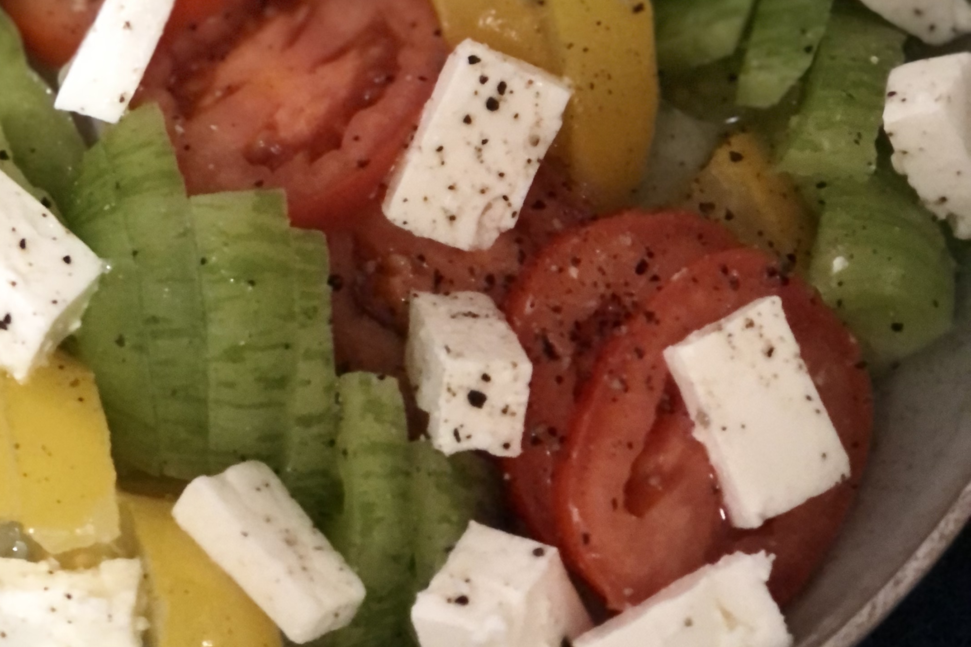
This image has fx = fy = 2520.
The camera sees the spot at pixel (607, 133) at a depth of 42.4 cm.
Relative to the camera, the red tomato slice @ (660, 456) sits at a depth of 39.8 cm.
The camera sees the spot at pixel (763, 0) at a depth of 43.6 cm.
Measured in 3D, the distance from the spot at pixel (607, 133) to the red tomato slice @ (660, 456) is 5.6 cm.
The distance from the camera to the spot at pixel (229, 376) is 39.7 cm.
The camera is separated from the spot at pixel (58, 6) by 44.5 cm.
